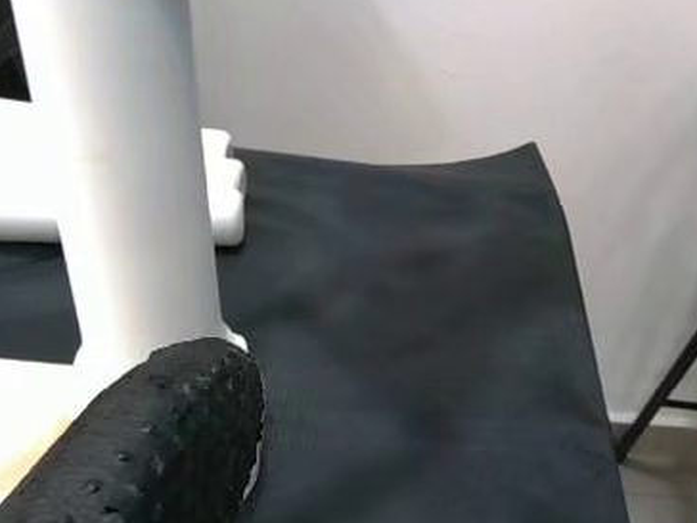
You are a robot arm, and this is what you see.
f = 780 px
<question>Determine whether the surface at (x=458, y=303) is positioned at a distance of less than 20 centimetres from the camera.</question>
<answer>No</answer>
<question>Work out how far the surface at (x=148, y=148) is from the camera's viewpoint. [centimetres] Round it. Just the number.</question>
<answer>22</answer>
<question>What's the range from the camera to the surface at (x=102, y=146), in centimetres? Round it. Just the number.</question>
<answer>22</answer>
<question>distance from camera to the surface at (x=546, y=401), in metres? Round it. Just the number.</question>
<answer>0.33</answer>
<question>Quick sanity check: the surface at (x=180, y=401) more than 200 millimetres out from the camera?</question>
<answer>No</answer>
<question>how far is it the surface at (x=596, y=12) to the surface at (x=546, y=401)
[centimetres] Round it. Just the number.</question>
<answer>63</answer>
